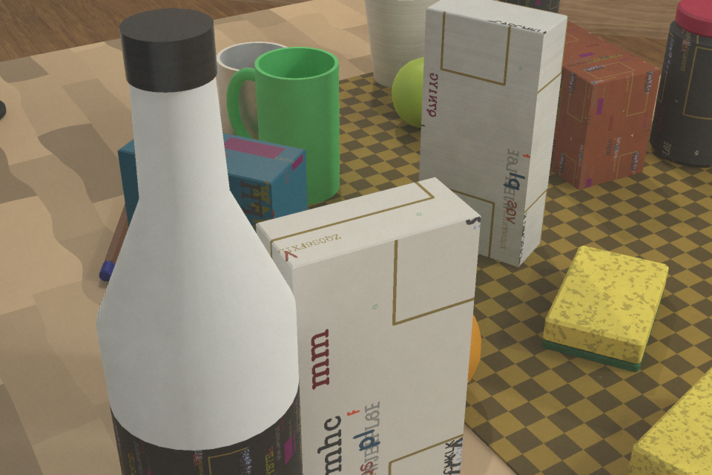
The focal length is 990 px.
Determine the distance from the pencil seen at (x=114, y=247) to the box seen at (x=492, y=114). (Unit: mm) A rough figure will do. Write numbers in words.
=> two hundred ninety-five millimetres
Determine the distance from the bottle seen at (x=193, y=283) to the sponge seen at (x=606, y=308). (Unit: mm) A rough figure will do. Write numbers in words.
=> three hundred seventy-seven millimetres
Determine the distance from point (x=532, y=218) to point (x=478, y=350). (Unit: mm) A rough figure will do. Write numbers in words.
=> one hundred sixty-eight millimetres
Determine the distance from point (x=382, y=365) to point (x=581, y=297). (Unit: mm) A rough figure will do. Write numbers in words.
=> two hundred forty-two millimetres
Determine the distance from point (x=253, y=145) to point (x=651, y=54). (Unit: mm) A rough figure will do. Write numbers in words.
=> three thousand one hundred eighty-two millimetres
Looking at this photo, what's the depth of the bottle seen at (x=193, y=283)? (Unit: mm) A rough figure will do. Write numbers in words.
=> three hundred forty-three millimetres
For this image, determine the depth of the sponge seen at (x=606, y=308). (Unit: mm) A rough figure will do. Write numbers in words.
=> six hundred forty-eight millimetres
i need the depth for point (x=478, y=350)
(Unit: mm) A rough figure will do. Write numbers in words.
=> five hundred eighty-six millimetres
